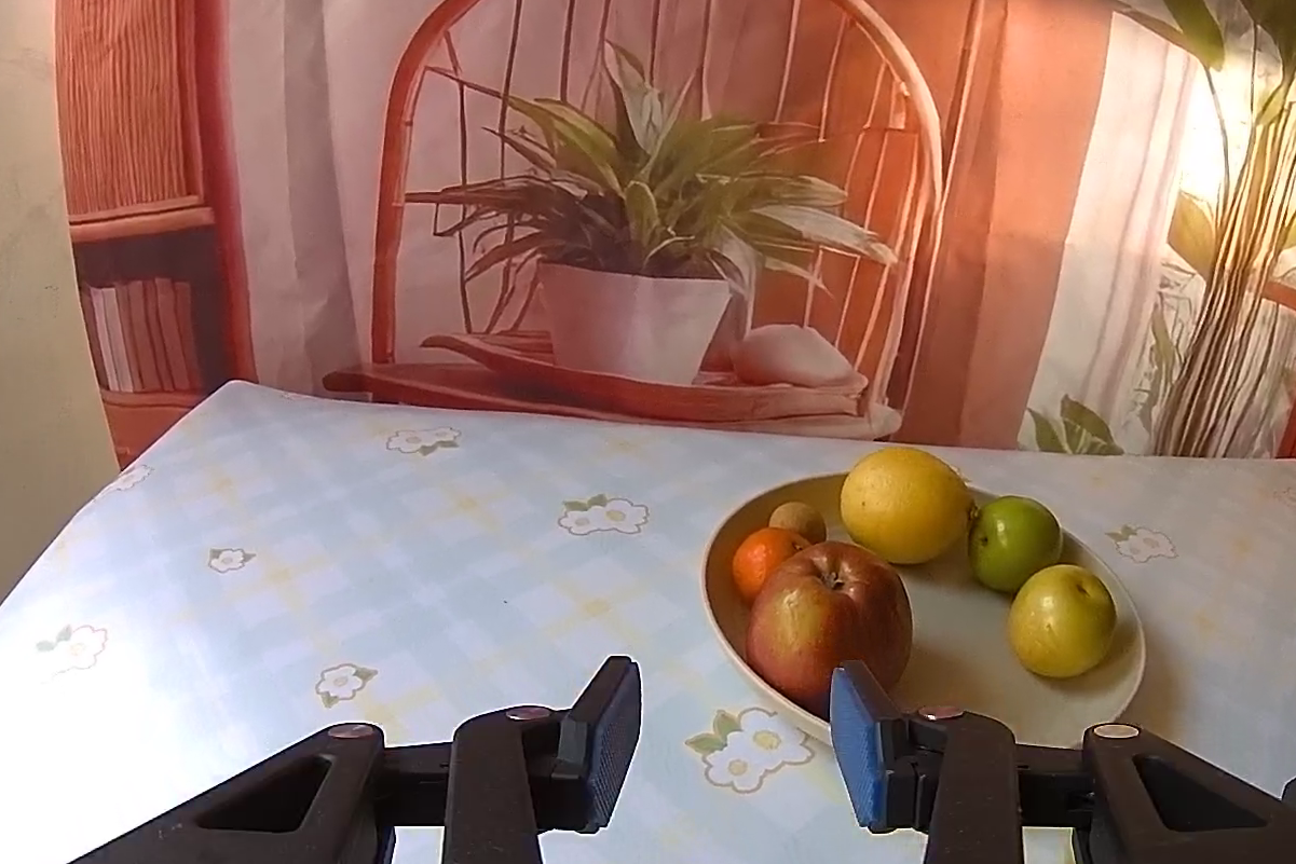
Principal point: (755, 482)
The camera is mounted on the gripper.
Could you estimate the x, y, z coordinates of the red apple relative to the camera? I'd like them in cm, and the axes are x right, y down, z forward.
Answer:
(3.5, 4.1, 27.0)
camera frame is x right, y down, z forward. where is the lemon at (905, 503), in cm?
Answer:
(7.8, 0.9, 35.8)
